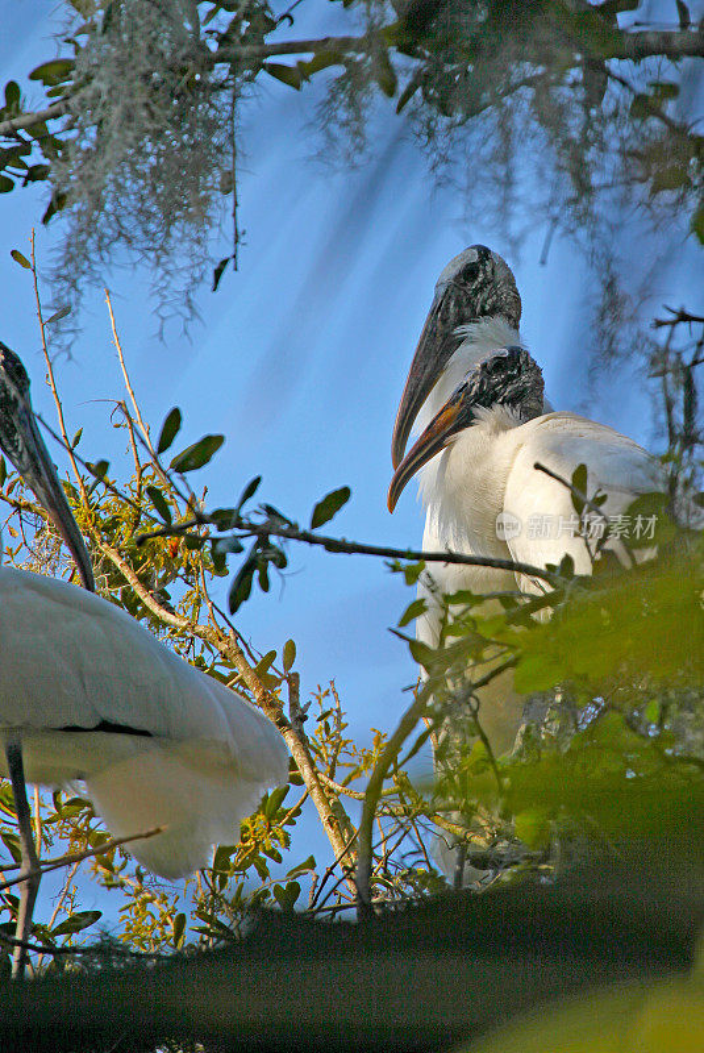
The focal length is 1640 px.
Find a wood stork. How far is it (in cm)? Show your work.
Position in the image: (430, 383)
Opposite edges: (458, 257), (498, 750)
Size in the image = √((498 - 458)² + (750 - 257)²) = 495 px
Actual size ≈ 62.0 cm
Distance from the camera = focal length × actual size / size in the image = 1640 × 62.0 / 495 = 205.4 cm
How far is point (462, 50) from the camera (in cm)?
98.1
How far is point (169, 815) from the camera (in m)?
1.996
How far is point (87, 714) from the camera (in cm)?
190.1
